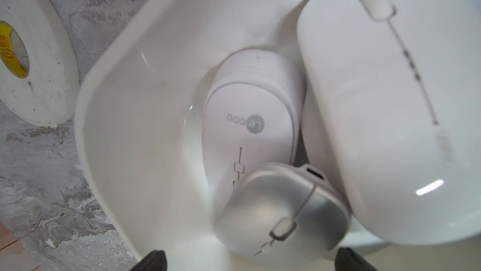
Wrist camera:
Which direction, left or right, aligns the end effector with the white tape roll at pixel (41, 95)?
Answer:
left
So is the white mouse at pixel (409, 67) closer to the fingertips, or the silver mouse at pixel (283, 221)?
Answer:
the silver mouse
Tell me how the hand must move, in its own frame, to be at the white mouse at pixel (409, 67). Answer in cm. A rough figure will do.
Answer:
6 centimeters right, then 8 centimeters up, then 1 centimeter forward
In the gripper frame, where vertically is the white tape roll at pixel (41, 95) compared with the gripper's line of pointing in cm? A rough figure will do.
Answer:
6 centimeters up
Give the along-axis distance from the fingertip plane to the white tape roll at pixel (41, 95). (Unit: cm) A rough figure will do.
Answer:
11 centimeters
